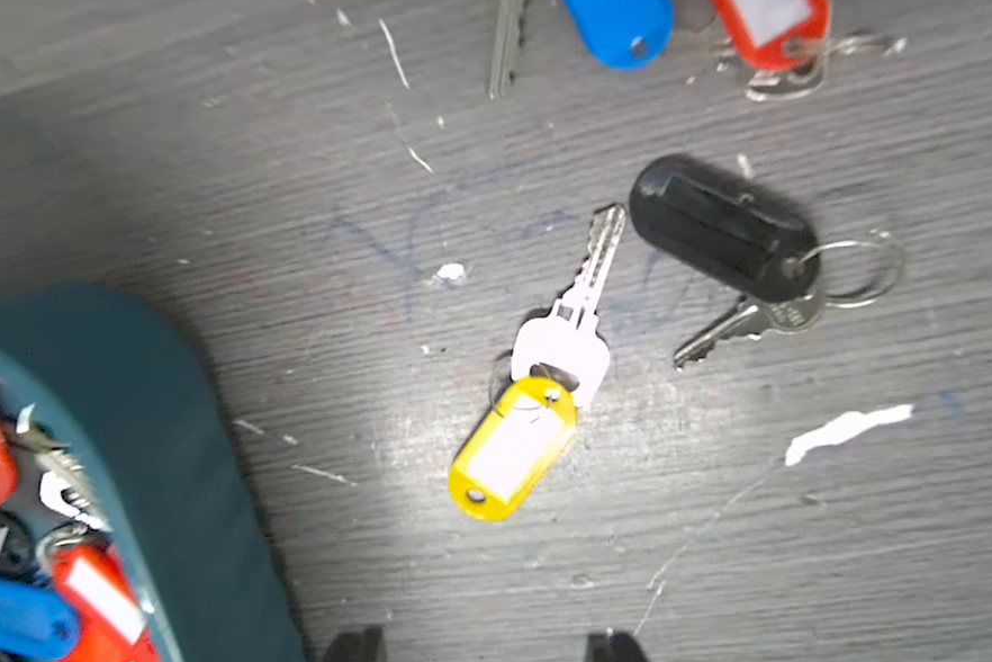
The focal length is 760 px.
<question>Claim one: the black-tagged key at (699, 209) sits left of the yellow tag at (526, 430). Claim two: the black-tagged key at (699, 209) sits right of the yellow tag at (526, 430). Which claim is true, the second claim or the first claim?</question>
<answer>the second claim</answer>
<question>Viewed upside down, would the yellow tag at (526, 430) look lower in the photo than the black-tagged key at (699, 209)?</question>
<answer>no</answer>
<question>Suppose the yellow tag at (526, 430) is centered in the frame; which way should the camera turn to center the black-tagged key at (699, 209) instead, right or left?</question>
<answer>right</answer>
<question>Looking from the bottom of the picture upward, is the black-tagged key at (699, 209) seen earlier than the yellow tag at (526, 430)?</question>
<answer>no</answer>
